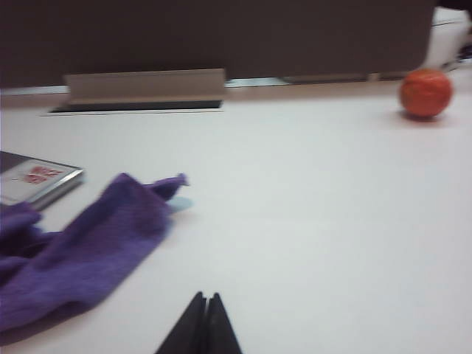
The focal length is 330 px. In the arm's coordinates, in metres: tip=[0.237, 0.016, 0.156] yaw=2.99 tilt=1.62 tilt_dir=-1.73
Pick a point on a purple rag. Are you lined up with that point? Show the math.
Purple rag: pixel (74, 251)
Where the gripper would land, going straight down: below the picture
Error right in the picture ~ -0.150 m
Error up in the picture ~ 0.163 m
Picture right, in the arm's axes = (cos(yaw), sin(yaw)) = (cos(2.99), sin(2.99)) = (-0.989, 0.151)
Picture up, in the arm's axes = (-sin(yaw), cos(yaw)) = (-0.151, -0.989)
Move = error right * picture right + error up * picture up = -0.150 * (-0.989, 0.151) + 0.163 * (-0.151, -0.989) = (0.124, -0.184) m
Target = tip + move = (0.237, 0.016) + (0.124, -0.184) = (0.361, -0.168) m
Length of the move = sqrt(0.124**2 + (-0.184)**2) = 0.222 m
Lined up (within 0.02 m)? 0.222 >= 0.02, so no
